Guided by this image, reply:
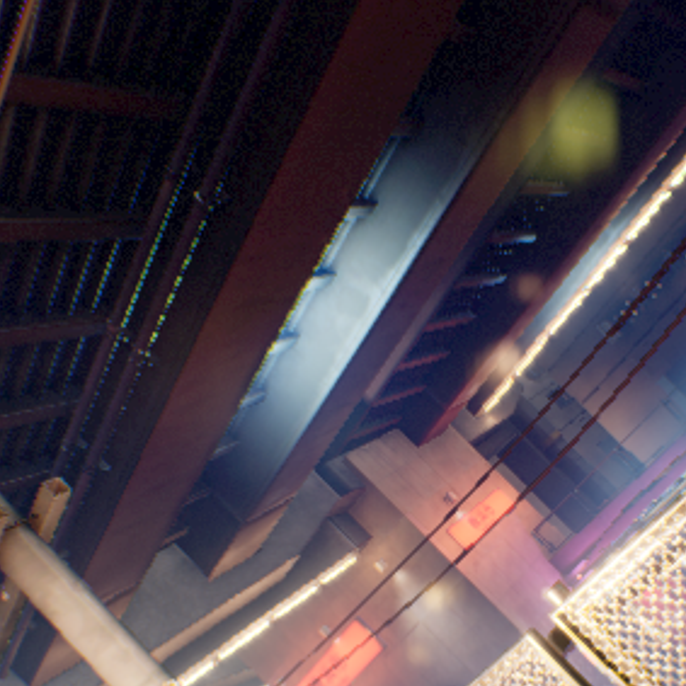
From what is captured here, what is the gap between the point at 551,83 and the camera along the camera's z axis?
14621 mm

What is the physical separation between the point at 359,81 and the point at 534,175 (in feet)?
46.3

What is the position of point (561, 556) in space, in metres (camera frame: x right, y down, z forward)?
(8.41, 8.20, 28.07)

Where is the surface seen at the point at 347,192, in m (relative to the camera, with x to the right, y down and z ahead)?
(0.17, -2.06, 12.05)

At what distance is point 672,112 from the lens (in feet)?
74.8

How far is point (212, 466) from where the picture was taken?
20308 mm

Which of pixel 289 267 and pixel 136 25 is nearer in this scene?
pixel 136 25

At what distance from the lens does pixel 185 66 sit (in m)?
10.7

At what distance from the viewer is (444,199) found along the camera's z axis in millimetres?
15164

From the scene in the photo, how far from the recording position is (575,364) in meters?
47.9

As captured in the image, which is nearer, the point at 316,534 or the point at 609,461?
the point at 316,534

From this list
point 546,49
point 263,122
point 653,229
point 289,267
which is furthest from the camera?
point 653,229

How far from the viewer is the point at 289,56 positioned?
32.8 ft

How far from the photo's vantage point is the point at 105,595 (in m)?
16.4

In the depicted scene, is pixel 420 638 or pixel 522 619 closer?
pixel 522 619

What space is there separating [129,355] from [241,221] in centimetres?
283

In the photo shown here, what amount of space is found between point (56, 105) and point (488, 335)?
1989 centimetres

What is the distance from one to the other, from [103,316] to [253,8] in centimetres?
489

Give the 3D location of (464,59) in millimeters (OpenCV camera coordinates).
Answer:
(2231, -4740, 14483)

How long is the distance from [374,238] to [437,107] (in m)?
2.72

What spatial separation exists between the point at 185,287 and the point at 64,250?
1.54 metres

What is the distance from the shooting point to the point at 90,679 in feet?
58.2

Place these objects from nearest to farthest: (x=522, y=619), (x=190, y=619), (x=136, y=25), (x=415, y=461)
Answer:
(x=136, y=25)
(x=190, y=619)
(x=522, y=619)
(x=415, y=461)
